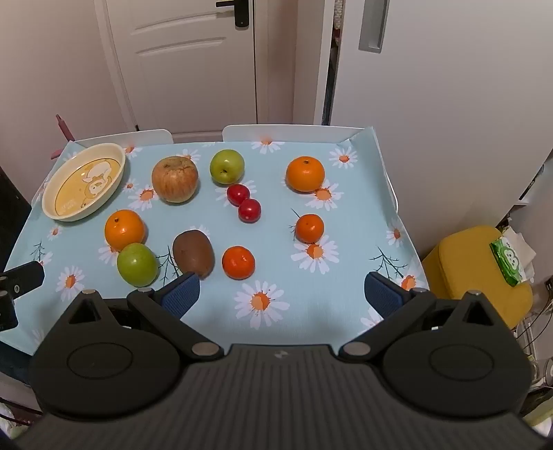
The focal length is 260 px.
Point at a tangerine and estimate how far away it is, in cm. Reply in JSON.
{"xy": [306, 171], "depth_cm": 37.3}
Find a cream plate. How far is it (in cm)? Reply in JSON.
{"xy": [87, 180], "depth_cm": 40.6}
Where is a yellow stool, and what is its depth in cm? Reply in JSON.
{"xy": [461, 263], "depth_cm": 67.2}
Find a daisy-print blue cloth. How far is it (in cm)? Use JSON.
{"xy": [302, 294], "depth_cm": 29.3}
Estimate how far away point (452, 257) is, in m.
0.691
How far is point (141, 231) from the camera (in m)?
0.314
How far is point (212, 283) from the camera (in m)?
0.299
